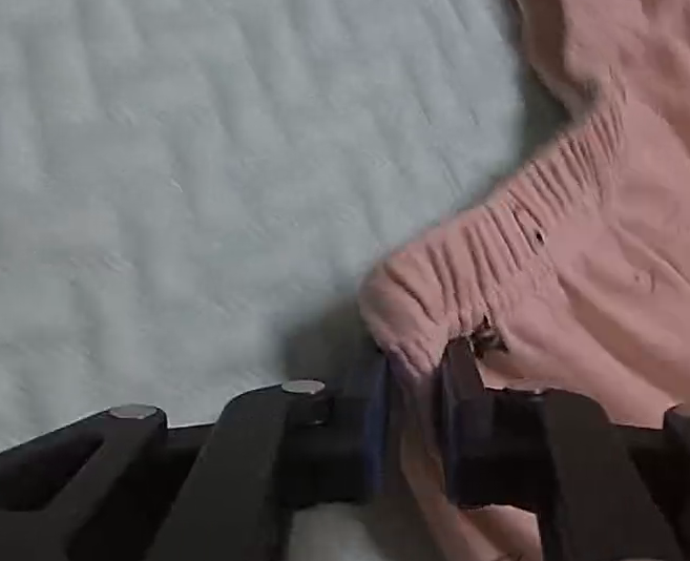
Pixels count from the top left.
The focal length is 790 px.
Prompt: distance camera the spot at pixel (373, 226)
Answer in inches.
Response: I'd say 7.6 inches.

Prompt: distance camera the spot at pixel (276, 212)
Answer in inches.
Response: I'd say 7.1 inches.

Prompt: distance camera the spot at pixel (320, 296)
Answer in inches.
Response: I'd say 7.1 inches.

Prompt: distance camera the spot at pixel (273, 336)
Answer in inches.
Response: I'd say 6.7 inches.

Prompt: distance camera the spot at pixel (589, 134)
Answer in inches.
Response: I'd say 8.2 inches.

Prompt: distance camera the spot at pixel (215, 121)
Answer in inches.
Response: I'd say 7.1 inches.

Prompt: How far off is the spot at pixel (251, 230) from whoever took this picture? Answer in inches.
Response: It's roughly 7.0 inches from the lens.

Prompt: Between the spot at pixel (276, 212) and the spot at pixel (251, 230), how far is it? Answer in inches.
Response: It's about 0.3 inches.

